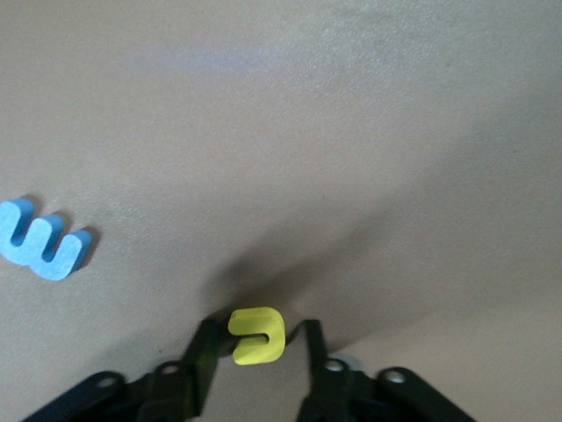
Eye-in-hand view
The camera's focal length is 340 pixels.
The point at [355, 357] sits 15.7 cm from the camera.
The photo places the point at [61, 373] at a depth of 16.0 cm.
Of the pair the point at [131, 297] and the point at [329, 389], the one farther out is the point at [131, 297].
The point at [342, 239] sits 14.5 cm from the camera.
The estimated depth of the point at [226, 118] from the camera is 13.6 cm.
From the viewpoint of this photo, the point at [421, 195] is 14.1 cm away.
